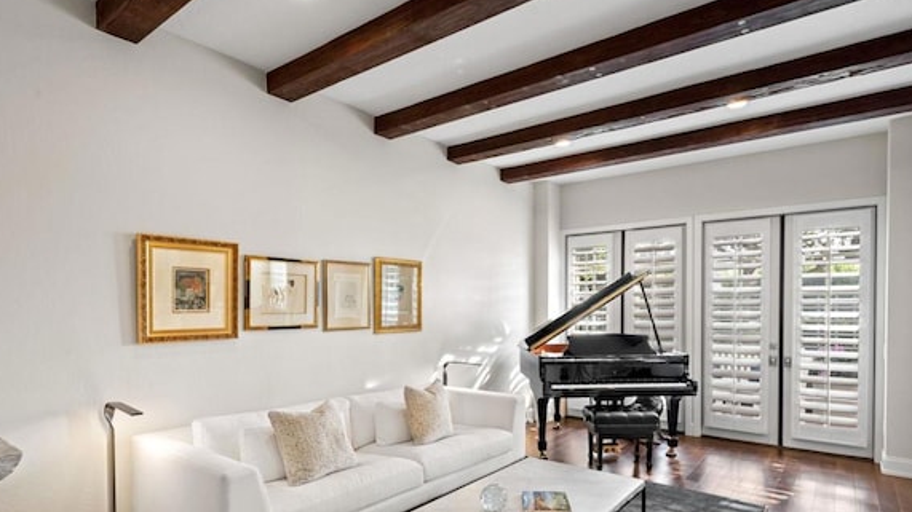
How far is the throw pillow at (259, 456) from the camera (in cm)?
294.3
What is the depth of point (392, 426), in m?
3.746
